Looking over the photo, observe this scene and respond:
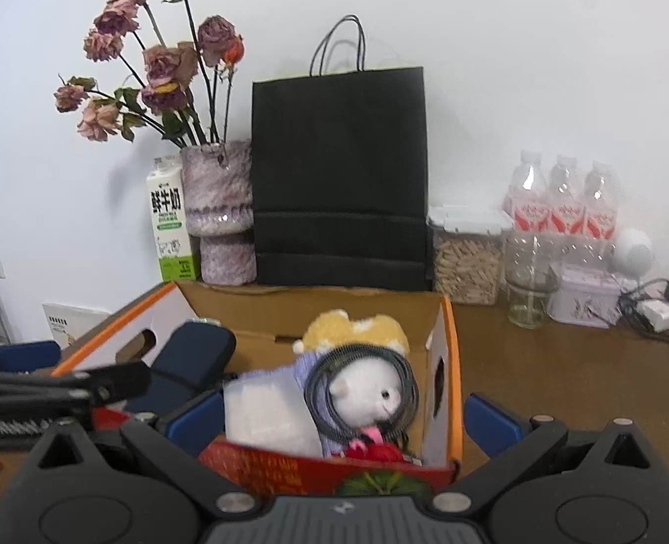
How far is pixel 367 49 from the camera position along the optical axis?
1.676 feet

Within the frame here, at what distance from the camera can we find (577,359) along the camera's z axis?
351mm

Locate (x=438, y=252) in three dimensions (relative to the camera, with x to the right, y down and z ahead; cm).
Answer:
(14.2, -2.7, 48.8)

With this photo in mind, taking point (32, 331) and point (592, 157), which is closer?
point (592, 157)

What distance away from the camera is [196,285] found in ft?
1.426

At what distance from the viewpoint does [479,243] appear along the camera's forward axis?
0.466 metres

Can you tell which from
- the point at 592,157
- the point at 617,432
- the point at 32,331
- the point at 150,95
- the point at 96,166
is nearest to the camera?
the point at 617,432

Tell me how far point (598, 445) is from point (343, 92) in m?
0.481

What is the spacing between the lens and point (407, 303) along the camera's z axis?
1.238 ft

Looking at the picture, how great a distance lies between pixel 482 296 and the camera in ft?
1.612

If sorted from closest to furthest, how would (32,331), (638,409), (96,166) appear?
(638,409)
(96,166)
(32,331)

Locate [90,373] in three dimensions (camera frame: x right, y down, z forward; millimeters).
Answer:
(-106, 41, 129)

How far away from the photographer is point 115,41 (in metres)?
0.424

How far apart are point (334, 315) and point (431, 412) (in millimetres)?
141

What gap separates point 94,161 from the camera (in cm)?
73.7

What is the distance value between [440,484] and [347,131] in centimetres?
42.5

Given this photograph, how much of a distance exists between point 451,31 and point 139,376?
0.592 meters

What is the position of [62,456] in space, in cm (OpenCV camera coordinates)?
(-6.7, 4.2, 6.2)

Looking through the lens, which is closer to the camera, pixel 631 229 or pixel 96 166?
pixel 631 229

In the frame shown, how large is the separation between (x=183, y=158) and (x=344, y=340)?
402 millimetres

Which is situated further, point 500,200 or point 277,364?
point 500,200

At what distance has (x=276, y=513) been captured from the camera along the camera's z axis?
0.160 feet

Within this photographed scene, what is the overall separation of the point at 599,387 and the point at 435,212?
325 mm
